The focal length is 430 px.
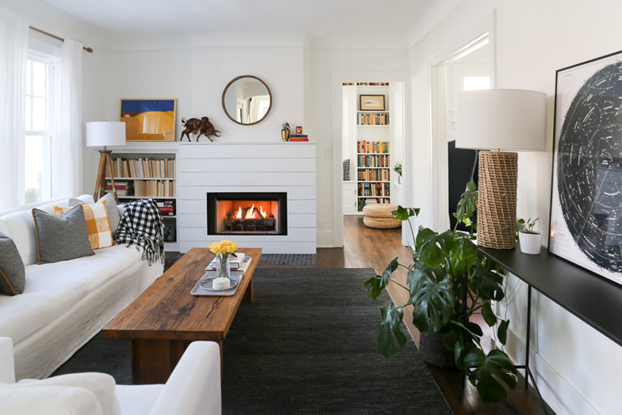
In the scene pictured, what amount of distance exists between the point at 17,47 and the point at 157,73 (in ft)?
6.40

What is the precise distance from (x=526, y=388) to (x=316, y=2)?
355cm

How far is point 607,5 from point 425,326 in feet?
5.08

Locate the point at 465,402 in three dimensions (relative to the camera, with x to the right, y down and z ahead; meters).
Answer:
(0.75, 0.95, 2.10)

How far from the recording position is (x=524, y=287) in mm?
2400

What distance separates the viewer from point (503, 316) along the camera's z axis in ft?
8.92

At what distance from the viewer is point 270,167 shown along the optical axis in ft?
16.9

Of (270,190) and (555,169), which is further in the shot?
(270,190)

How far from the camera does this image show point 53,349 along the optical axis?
7.76 feet

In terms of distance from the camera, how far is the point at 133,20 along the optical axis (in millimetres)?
4629

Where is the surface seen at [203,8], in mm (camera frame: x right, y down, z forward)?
(-1046, -1942, 4230)

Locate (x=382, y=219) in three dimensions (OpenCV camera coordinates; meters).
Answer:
(1.13, 0.19, 6.87)

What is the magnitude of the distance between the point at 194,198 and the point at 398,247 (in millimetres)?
2631

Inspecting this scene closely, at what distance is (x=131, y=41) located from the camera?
5.35 metres

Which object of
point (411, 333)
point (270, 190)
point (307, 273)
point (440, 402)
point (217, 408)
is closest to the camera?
point (217, 408)

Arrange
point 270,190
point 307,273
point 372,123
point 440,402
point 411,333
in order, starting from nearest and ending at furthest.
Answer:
point 440,402, point 411,333, point 307,273, point 270,190, point 372,123

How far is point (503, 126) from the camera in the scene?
2090 mm

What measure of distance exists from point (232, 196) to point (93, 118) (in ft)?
6.21

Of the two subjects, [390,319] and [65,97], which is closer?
[390,319]

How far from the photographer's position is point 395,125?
7.94 metres

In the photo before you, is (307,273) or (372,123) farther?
(372,123)

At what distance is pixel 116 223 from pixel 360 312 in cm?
219

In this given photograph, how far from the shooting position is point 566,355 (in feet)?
6.59
